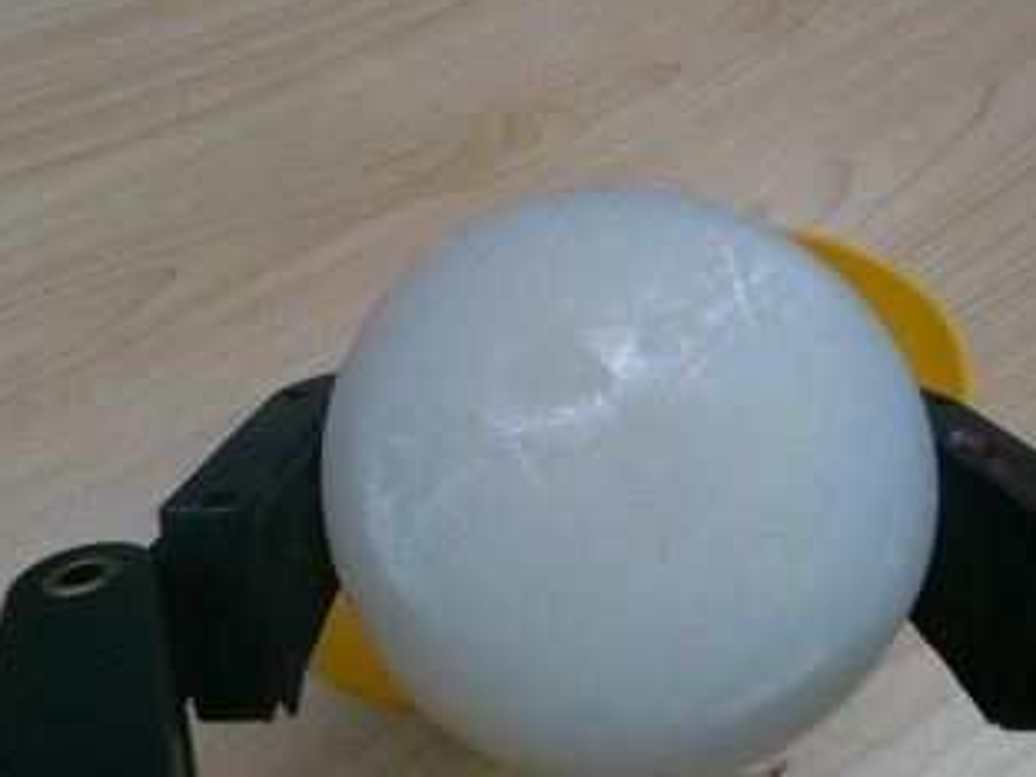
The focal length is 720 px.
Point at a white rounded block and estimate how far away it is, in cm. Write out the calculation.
Location: (629, 459)
Edges: (323, 481), (934, 481)
Apparent size = 934 - 323 = 611 px
Actual size ≈ 6.2 cm
Depth = focal length · actual size / apparent size = 720 · 6.2 / 611 = 7.3 cm
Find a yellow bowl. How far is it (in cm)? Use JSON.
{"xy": [904, 303], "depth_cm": 13.5}
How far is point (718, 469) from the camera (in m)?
0.068
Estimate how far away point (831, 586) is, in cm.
6.6
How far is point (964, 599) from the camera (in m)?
0.077
